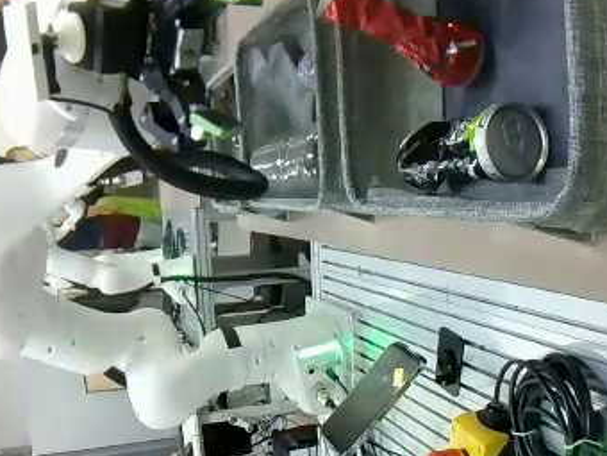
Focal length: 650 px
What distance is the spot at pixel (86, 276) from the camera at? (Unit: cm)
247.5 cm.

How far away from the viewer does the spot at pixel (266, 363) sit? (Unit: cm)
Its depth is about 112.8 cm.

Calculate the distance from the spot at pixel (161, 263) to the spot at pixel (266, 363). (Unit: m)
1.562 m or so.

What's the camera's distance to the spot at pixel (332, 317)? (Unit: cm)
Close to 117.3 cm.

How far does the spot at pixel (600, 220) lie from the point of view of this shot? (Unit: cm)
Maybe 33.1 cm.

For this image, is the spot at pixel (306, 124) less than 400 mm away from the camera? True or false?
False.

